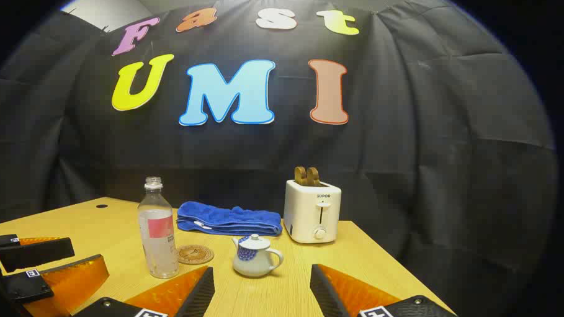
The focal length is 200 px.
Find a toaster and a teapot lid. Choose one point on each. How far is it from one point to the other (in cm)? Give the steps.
Toaster: pixel (312, 203), depth: about 46.6 cm
Teapot lid: pixel (251, 242), depth: about 35.1 cm
Gap across the image: about 15.8 cm
Depth gap = 46.6 - 35.1 = 11.5 cm
Distance = sqrt(gap across the image^2 + depth gap^2) = sqrt(15.8^2 + 11.5^2) = 19.5 cm
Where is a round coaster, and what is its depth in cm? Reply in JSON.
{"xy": [196, 254], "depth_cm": 40.8}
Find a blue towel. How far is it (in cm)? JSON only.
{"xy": [205, 218], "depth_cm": 58.4}
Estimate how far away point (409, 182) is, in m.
0.626
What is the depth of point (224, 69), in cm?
64.4
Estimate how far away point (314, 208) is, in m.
0.467
